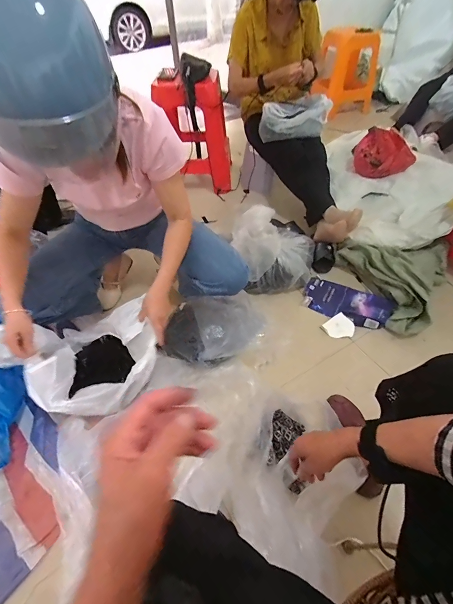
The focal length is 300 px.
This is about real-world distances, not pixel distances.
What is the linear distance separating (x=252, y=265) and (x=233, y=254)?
0.886 ft

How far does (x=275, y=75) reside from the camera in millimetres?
1175

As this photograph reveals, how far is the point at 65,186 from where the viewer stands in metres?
0.72

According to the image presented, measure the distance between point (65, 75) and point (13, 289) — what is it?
0.53 metres

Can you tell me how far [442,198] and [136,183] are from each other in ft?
3.69

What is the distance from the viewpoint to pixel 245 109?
1433 mm

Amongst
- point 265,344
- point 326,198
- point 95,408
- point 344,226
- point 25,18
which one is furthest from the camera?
point 326,198

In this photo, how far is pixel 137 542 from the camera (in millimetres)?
194

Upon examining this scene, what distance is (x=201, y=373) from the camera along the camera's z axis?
2.986ft

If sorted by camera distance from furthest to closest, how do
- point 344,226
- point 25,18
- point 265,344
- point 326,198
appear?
point 326,198 → point 344,226 → point 265,344 → point 25,18

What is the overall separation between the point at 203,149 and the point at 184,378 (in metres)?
1.56

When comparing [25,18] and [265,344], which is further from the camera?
[265,344]

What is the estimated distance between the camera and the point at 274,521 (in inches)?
21.65

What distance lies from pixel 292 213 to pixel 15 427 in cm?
136.7

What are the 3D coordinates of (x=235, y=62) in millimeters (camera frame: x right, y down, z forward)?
(39, -1067, 1337)

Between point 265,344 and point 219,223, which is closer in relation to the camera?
point 265,344

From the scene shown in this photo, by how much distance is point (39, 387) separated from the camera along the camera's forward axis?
74.7cm

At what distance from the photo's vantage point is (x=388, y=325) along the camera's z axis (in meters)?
1.01

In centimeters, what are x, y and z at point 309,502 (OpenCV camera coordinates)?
(16.9, 40.8, 61.2)

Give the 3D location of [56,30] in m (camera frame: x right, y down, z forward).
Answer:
(-0.229, -0.365, 0.404)

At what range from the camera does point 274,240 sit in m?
1.10

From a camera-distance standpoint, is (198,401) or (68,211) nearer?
(198,401)

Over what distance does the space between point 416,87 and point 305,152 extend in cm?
153.3
